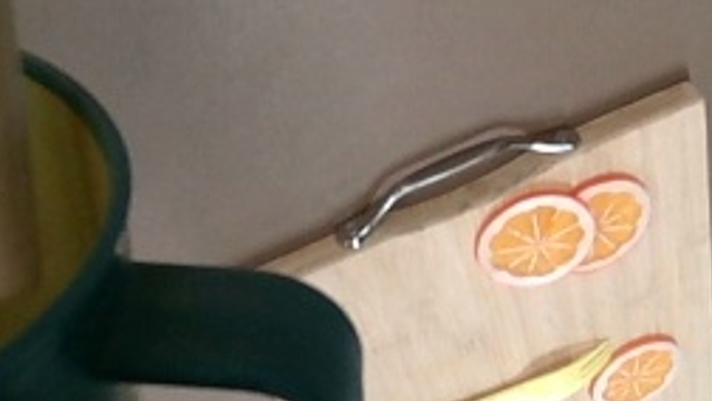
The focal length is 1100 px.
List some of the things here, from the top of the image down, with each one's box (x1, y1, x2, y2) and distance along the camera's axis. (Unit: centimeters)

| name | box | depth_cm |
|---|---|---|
| orange slice | [574, 172, 650, 274] | 52.4 |
| orange slice | [475, 189, 596, 285] | 51.5 |

